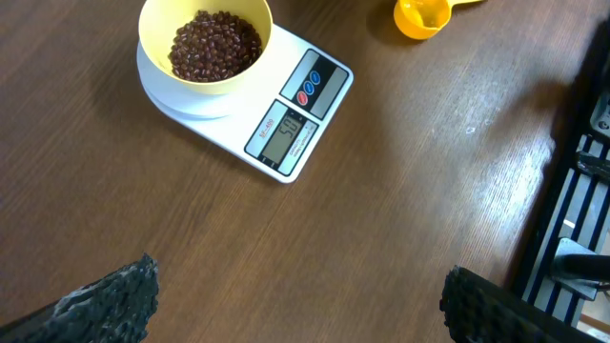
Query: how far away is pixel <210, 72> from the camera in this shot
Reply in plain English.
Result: Around 30.7 centimetres.
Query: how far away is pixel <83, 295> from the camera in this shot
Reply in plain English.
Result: Around 6.9 centimetres.
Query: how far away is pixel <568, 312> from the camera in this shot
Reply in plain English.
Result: Around 31.4 centimetres.
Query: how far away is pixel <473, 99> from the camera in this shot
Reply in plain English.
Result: Around 37.5 centimetres.
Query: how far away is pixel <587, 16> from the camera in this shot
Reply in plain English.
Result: Around 41.2 centimetres.
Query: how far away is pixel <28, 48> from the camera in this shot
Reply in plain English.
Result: Around 35.5 centimetres.
